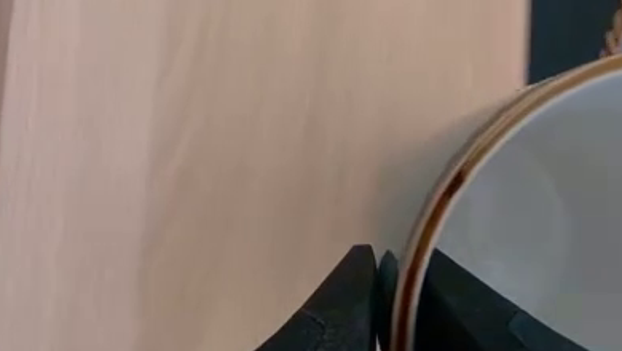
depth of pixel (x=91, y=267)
Looks like 18.6 cm.
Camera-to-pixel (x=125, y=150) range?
19.0 cm.
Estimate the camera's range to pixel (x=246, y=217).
19.6 cm or so.
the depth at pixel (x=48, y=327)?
It's 18.3 cm away.
